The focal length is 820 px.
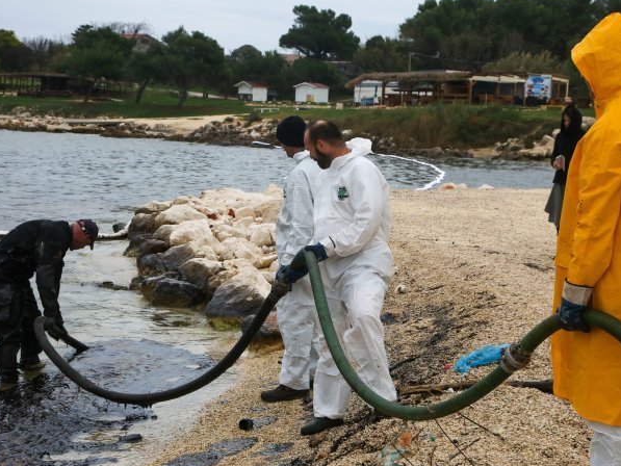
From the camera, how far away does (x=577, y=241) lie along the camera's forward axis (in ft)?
11.4

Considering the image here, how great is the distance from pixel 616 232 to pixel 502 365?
0.81 meters

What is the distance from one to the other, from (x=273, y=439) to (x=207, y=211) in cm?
1199

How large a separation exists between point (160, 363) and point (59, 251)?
1.81 m

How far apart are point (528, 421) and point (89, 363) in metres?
4.93

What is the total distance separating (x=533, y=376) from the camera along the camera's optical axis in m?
5.47

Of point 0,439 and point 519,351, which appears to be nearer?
point 519,351

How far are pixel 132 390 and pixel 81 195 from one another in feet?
65.3

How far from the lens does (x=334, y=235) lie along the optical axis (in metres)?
5.13

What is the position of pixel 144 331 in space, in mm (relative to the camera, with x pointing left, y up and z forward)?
(1940, -1146, 9600)

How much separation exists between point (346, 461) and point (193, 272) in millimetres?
7144

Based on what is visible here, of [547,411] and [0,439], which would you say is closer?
[547,411]

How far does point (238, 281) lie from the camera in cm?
1006

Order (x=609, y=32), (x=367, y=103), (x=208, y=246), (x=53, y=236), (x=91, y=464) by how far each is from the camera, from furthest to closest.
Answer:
(x=367, y=103) > (x=208, y=246) > (x=53, y=236) > (x=91, y=464) > (x=609, y=32)

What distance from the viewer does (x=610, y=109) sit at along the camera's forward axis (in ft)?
11.8

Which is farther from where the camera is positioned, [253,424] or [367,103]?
[367,103]

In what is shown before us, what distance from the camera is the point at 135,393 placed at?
686 cm

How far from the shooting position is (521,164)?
4189cm

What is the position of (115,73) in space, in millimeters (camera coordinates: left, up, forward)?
(18920, 15536, 80307)

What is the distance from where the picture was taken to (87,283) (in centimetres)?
1263

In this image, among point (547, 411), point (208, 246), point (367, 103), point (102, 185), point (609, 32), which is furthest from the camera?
point (367, 103)

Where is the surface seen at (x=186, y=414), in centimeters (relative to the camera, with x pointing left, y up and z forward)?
(102, -149, 676)

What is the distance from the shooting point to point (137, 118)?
7345 centimetres
